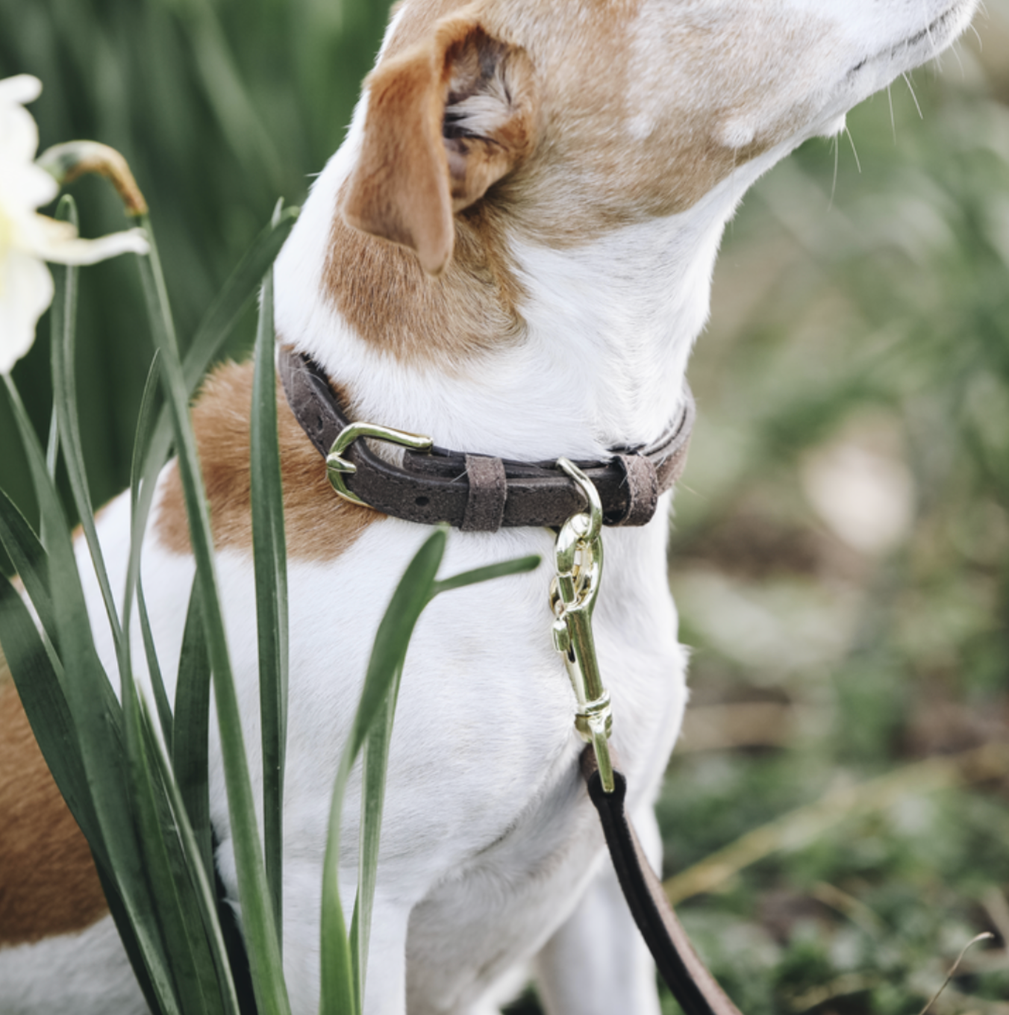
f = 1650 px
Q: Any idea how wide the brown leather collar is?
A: 0.019 m
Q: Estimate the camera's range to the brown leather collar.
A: 0.419 m
